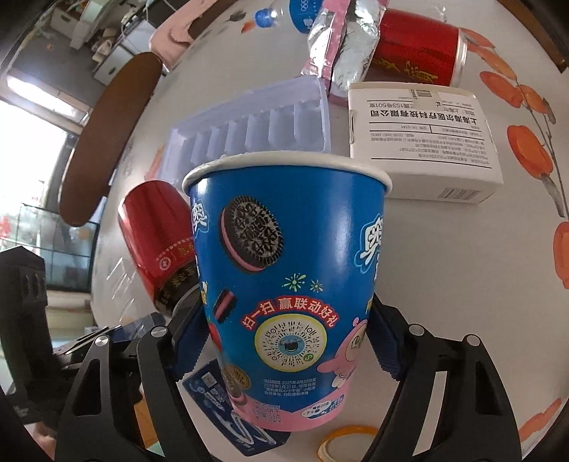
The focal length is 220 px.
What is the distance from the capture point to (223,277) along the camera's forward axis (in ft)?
0.226

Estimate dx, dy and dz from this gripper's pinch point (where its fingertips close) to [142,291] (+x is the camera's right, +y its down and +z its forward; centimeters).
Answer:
(-16.9, 3.2, 7.6)

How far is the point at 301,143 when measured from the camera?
147 mm

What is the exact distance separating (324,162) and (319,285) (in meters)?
0.037

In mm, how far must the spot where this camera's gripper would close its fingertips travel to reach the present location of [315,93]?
150

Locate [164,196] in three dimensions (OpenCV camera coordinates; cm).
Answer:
(-8.2, -2.3, 12.8)

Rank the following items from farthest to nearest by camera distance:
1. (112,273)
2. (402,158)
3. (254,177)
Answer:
1. (112,273)
2. (402,158)
3. (254,177)

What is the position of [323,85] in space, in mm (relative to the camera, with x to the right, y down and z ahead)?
(28, -119, 147)

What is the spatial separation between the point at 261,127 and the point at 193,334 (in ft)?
0.501

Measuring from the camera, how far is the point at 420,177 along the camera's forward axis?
0.092m

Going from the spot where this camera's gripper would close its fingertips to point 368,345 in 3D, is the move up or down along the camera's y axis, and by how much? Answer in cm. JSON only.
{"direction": "down", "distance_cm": 3.6}

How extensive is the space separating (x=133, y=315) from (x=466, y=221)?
0.344 metres

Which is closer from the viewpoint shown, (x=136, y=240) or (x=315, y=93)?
(x=136, y=240)

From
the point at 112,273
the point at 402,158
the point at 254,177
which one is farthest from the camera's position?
the point at 112,273

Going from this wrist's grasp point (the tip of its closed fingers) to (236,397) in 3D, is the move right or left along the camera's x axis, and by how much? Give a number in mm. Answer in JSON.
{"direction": "left", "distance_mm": 26}

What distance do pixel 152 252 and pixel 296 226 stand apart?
0.326ft

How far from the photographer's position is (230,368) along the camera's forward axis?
77mm

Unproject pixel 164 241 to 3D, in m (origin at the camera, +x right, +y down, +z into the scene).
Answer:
(-0.072, 0.005, 0.113)

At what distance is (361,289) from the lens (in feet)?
0.243

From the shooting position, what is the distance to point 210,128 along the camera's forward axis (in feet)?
0.602

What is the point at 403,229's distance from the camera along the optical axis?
0.124m

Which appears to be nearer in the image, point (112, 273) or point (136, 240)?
point (136, 240)

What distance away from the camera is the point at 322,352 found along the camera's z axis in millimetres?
70

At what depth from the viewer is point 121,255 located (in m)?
0.238

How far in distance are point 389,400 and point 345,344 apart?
0.296 ft

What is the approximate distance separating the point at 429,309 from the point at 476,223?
0.213 ft

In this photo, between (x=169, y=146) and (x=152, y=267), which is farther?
(x=169, y=146)
